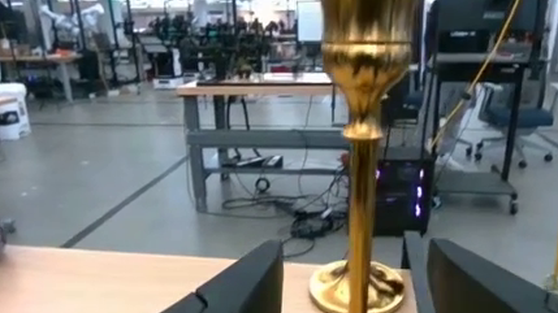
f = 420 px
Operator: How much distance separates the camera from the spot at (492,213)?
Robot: 257.8 centimeters
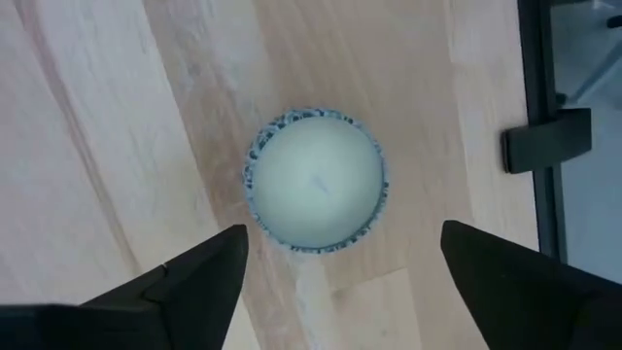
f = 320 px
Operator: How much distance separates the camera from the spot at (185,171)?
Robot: 15.1 centimeters
